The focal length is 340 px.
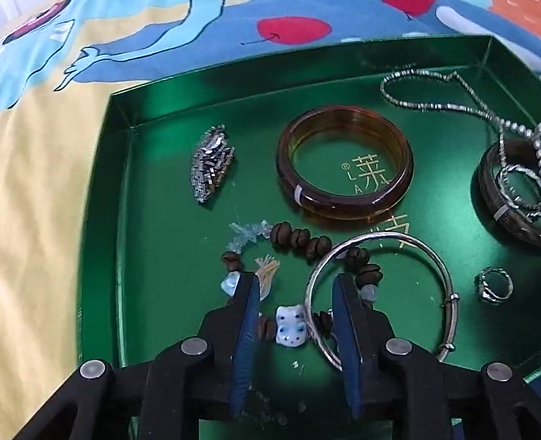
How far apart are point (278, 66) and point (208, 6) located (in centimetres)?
20.1

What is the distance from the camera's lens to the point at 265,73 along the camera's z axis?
0.212 m

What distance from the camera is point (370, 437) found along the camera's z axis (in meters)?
0.112

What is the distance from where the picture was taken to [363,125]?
191 millimetres

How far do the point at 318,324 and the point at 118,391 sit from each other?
9.0 centimetres

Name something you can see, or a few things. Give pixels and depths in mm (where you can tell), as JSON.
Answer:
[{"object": "beaded silver chain necklace", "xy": [431, 105]}, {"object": "shiny green metal tray", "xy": [157, 116], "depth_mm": 222}, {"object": "smooth amber resin bangle", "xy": [344, 167]}, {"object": "thin silver wire bangle", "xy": [398, 242]}, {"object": "bead bracelet", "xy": [299, 240]}]

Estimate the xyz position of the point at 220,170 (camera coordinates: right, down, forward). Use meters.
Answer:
(-0.028, -0.027, 0.187)

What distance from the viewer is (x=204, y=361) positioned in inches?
2.98

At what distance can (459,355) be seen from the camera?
0.413 feet

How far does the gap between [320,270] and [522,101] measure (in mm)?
208

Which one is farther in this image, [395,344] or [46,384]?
[46,384]

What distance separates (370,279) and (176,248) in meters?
0.097

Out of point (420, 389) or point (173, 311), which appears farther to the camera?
point (173, 311)

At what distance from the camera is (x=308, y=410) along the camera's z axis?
0.406ft

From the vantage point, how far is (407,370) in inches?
2.69

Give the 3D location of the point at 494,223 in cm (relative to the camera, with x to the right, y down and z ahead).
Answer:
(12.2, 0.4, 15.6)

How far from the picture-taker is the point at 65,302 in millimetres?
158

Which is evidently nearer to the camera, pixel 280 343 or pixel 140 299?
pixel 280 343
